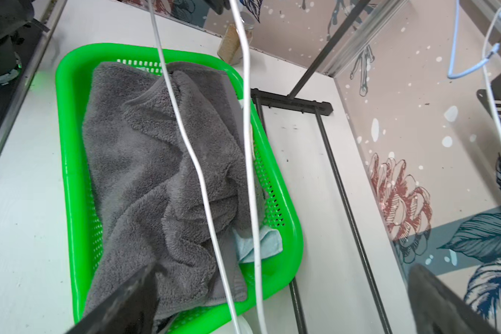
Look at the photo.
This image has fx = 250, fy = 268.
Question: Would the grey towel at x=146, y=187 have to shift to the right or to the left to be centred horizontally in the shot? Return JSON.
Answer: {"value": "right"}

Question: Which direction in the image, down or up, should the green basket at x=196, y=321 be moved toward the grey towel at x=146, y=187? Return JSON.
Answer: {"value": "up"}

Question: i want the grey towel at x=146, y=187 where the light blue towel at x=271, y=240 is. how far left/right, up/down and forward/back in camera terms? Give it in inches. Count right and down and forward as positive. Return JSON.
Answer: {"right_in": 5.7, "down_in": 3.6, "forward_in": 3.2}

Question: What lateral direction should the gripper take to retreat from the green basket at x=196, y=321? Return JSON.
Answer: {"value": "right"}

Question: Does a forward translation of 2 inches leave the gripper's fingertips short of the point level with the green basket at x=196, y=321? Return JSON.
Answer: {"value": true}

